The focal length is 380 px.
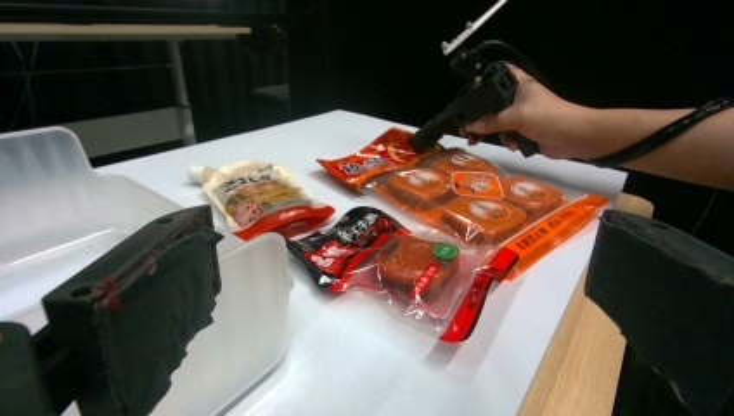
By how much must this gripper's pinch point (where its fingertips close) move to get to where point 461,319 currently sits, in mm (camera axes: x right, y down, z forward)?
(45, 57, 104)

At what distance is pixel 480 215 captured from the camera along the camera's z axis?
0.330 metres

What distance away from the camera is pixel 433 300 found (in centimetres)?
23.3

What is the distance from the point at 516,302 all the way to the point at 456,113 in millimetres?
236

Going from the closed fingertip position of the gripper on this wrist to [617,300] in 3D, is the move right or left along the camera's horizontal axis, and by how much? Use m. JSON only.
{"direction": "right", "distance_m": 0.046}

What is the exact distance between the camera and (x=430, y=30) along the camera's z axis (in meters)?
1.260

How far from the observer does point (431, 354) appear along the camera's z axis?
0.217 metres

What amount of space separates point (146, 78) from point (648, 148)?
2.132 meters

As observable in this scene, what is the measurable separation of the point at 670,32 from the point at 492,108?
0.751 meters

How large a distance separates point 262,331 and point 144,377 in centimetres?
12.1

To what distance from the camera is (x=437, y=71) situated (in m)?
1.284

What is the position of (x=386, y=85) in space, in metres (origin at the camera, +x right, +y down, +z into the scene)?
(0.076, -0.473, 1.446)

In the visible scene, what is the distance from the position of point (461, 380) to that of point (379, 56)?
1.392m

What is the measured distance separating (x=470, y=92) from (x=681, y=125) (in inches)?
7.70

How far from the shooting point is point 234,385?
0.174m

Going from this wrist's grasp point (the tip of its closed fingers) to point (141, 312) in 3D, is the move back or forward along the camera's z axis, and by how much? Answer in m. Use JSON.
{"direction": "back", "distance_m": 0.052}

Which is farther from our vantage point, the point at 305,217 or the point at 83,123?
the point at 83,123

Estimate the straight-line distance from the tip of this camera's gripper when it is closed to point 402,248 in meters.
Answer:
0.160

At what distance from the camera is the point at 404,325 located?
236 millimetres

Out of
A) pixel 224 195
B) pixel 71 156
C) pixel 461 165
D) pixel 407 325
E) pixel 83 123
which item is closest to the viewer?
pixel 407 325

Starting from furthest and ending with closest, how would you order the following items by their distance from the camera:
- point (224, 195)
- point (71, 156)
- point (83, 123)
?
1. point (83, 123)
2. point (224, 195)
3. point (71, 156)

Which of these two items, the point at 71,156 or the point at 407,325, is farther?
the point at 71,156

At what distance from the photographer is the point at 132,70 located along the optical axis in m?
1.811

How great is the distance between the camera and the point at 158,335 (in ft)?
0.219

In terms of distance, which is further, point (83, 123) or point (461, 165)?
point (83, 123)

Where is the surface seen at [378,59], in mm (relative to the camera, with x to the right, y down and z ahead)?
(42, -567, 1429)

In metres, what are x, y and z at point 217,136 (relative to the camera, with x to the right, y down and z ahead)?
(-0.988, -0.479, 2.472)
